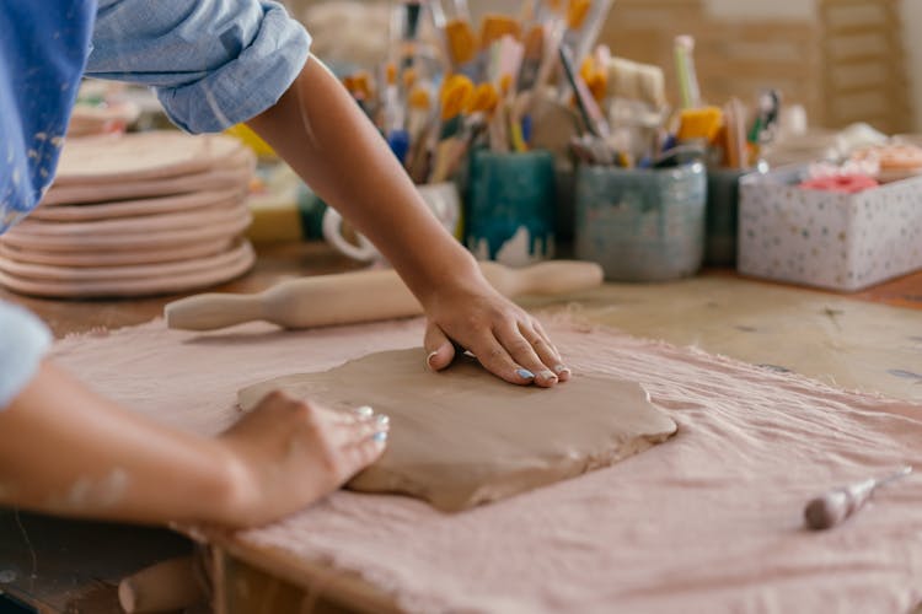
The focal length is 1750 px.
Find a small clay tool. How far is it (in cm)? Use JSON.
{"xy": [846, 501], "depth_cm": 118.8}
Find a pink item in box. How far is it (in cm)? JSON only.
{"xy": [841, 183], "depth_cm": 168.7}
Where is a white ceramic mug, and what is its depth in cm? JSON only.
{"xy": [369, 252], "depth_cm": 177.0}
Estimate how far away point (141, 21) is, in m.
1.371
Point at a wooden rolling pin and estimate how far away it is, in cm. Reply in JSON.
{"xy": [364, 297], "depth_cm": 156.0}
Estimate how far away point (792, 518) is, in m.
1.190
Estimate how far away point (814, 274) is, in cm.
168.2
